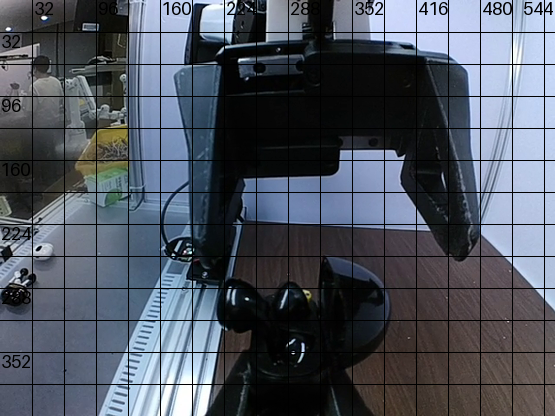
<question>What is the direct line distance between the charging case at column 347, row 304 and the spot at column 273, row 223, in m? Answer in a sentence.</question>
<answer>The distance is about 0.646m.</answer>
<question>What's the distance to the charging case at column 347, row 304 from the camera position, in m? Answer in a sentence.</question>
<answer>The depth is 0.076m.</answer>
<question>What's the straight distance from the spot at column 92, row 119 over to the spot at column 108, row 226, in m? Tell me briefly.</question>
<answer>Close to 0.731m.</answer>
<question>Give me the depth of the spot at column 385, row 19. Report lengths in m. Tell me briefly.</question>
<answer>Roughly 0.576m.</answer>
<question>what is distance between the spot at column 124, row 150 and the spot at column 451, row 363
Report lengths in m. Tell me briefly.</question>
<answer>Roughly 0.985m.</answer>
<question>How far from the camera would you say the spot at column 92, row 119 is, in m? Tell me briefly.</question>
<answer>1.054m or so.</answer>
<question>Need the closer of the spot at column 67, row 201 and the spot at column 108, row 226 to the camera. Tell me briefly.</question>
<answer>the spot at column 108, row 226</answer>
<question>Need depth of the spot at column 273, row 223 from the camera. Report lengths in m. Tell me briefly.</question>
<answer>Estimated at 0.720m.</answer>
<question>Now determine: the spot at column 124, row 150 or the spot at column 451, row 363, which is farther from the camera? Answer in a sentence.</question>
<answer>The more distant is the spot at column 124, row 150.</answer>
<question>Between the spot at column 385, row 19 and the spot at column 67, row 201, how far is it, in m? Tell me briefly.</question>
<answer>~0.992m</answer>
